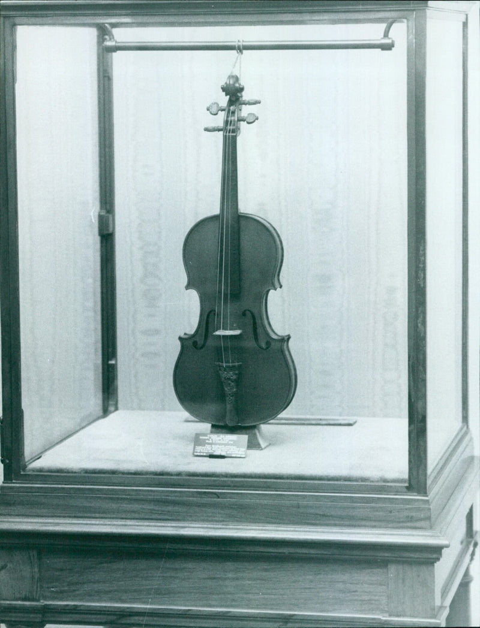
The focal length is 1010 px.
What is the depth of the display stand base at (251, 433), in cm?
199.0
